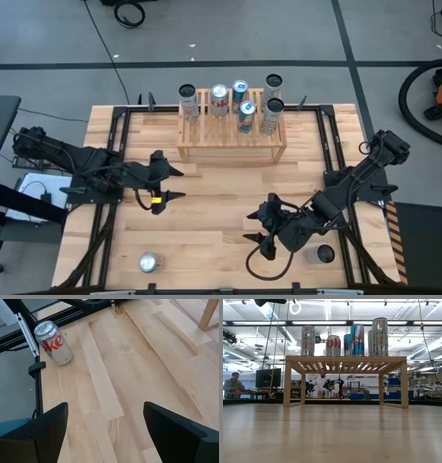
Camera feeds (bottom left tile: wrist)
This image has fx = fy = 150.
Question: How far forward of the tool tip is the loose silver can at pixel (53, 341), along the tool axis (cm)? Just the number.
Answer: 29.6

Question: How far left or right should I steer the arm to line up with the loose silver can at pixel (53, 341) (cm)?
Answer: left: 11.4

